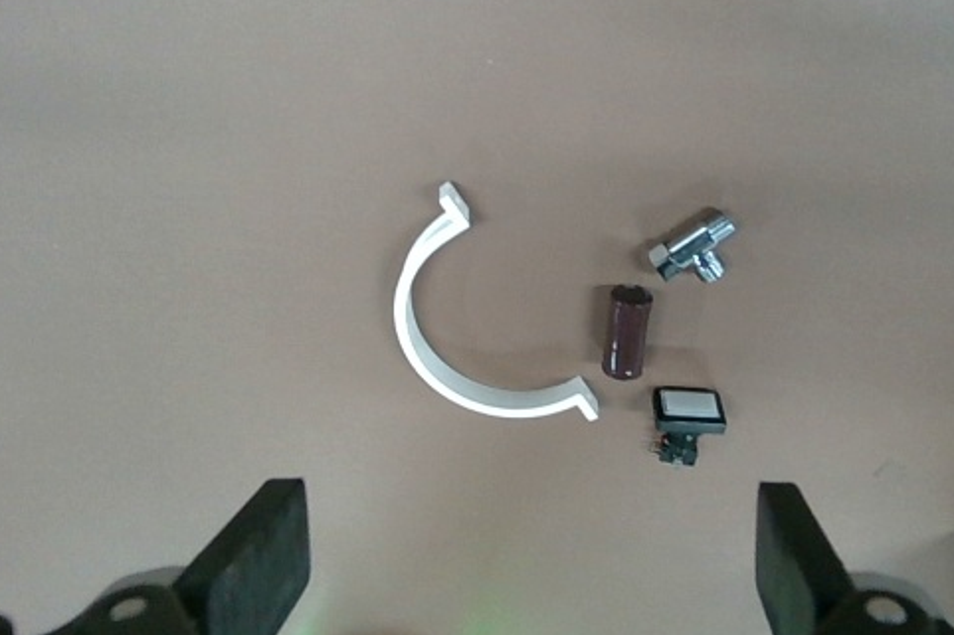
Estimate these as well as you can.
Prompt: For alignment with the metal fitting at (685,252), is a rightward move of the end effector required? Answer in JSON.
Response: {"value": true}

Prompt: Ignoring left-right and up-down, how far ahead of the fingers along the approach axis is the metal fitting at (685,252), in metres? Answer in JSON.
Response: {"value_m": 0.347}

